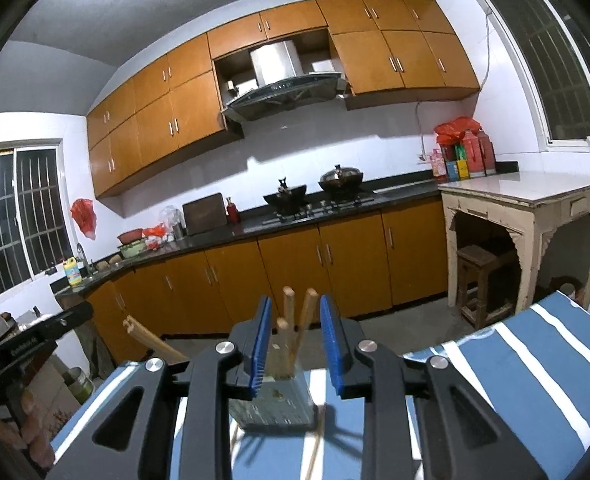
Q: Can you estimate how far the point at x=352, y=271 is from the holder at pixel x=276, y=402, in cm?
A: about 123.2cm
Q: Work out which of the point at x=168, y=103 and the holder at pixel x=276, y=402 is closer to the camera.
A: the holder at pixel x=276, y=402
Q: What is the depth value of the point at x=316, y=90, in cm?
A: about 146.0cm
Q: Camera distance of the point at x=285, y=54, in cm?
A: about 135.6cm
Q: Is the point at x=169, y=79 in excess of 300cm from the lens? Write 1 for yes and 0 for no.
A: 0
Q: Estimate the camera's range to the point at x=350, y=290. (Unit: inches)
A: about 57.9in
